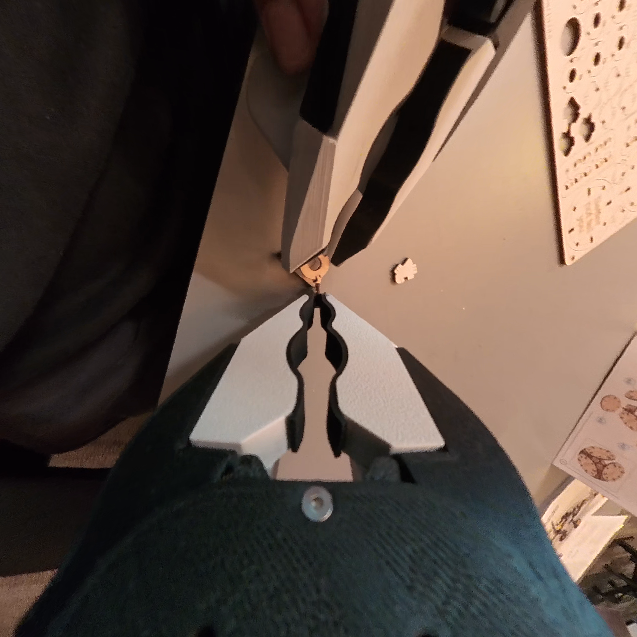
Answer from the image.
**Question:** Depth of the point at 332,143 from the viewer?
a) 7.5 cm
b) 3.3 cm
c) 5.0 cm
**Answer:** a

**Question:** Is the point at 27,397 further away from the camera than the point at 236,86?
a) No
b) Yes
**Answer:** b

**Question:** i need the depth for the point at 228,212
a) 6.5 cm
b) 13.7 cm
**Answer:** b

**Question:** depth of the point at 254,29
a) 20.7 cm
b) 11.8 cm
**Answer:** b

